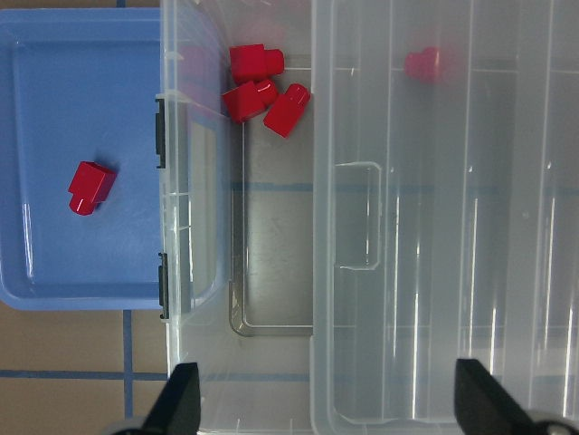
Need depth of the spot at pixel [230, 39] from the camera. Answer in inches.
About 17.4 inches.

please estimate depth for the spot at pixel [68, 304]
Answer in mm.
About 475 millimeters.

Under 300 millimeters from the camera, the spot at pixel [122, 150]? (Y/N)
N.

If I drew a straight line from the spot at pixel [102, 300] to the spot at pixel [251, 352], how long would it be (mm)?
About 183 millimeters.

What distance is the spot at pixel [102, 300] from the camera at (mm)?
About 477 millimeters.

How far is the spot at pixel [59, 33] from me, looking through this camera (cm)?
About 46.1 centimeters.

